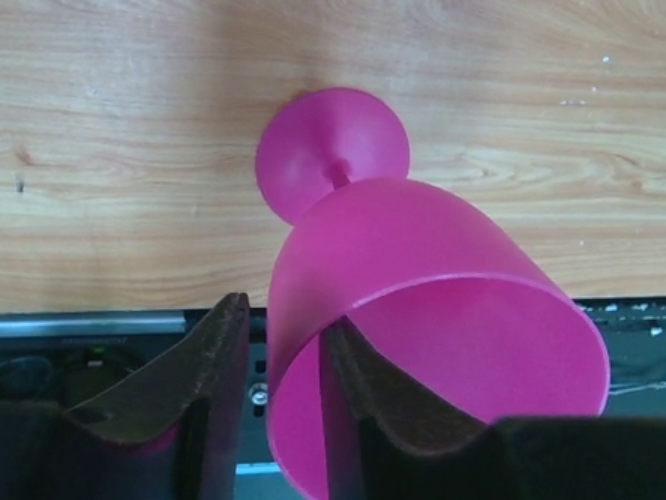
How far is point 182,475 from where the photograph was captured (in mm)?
69

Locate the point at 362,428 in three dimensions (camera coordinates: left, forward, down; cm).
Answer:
(-0.4, 7.5, 2.2)

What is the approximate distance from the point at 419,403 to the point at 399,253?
0.195ft

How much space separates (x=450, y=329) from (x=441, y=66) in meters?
0.132

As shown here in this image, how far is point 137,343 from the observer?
317 mm

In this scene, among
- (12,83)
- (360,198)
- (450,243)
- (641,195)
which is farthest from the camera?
(641,195)

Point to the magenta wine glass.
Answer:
(440, 281)

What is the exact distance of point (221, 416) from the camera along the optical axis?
10.4cm

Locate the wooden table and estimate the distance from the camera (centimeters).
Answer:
(21, 56), 23.5 centimeters

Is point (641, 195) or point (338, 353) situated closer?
point (338, 353)

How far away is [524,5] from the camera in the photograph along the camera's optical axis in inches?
10.43

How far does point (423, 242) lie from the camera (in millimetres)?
145

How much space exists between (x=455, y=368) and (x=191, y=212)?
0.154 metres

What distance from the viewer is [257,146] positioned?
0.903 ft

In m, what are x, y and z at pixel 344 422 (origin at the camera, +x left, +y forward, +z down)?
(-0.002, 0.092, 0.027)

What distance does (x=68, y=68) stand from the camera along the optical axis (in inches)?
9.50

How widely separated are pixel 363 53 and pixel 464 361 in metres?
0.144

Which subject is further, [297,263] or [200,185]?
[200,185]

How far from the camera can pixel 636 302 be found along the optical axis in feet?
1.228
